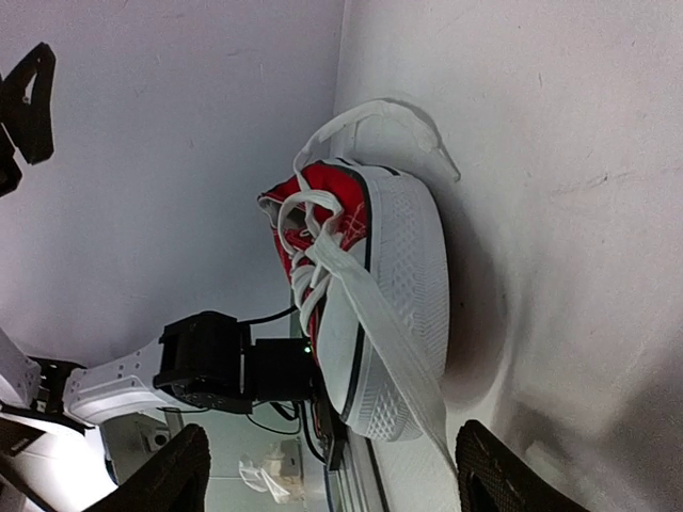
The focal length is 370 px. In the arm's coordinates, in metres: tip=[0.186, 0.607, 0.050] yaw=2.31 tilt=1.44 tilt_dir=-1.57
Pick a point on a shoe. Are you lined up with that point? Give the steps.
Shoe: pixel (380, 349)
Going straight down, the gripper lands at: (408, 435)
Error right in the picture ≈ 0.009 m, after correcting for the viewing angle (in raw pixels, the point is left of the landing spot)
Error up in the picture ≈ 0.026 m
Picture right, in the arm's axes = (cos(yaw), sin(yaw)) = (cos(2.31), sin(2.31)) = (-0.674, 0.739)
Picture up, in the arm's axes = (-sin(yaw), cos(yaw)) = (-0.739, -0.674)
Move = error right · picture right + error up · picture up = 0.009 · (-0.674, 0.739) + 0.026 · (-0.739, -0.674) = (-0.025, -0.011) m
Goal = tip + move = (0.186, 0.607) + (-0.025, -0.011) = (0.161, 0.596) m
Distance to move = √((-0.025)² + (-0.011)²) = 0.027 m
Lined up (within 0.02 m)? 0.027 ≥ 0.02, so no
